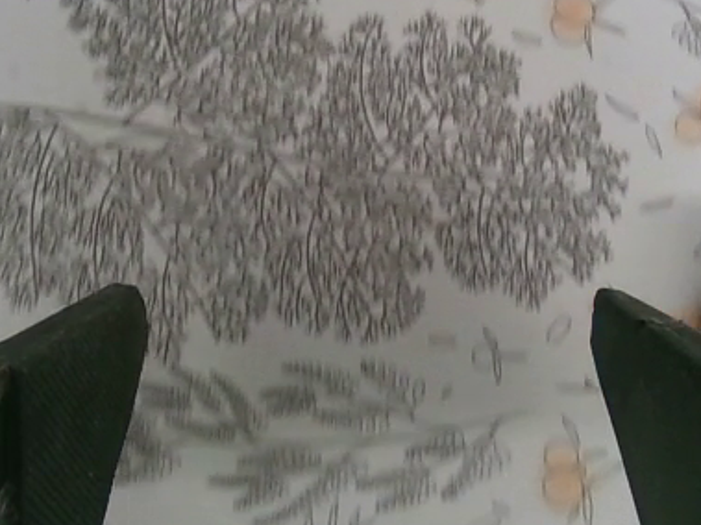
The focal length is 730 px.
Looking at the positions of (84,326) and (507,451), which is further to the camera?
(507,451)

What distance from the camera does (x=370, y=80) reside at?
0.177 meters

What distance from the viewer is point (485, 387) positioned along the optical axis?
0.581ft

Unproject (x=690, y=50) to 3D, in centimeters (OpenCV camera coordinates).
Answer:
(9.2, -5.7, 19.0)

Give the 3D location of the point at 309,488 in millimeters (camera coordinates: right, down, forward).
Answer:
(-9, 52, 170)

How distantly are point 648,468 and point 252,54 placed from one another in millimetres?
124

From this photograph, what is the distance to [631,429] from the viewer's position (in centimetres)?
12.7

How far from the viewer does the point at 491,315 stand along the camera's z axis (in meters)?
0.178

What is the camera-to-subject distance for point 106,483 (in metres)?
0.132

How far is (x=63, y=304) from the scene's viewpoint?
0.542ft

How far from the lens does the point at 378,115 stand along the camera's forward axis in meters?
0.177

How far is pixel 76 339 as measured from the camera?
0.383 feet

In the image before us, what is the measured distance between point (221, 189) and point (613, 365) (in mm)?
94

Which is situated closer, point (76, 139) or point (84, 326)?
point (84, 326)

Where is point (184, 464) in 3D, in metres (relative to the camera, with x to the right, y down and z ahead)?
(-0.037, 0.045, 0.167)

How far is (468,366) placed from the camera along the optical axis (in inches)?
6.95

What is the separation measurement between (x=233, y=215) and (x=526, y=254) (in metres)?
0.072

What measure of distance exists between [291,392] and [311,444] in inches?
0.50

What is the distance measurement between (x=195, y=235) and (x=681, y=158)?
126mm

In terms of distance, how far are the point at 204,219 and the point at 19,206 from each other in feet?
0.137
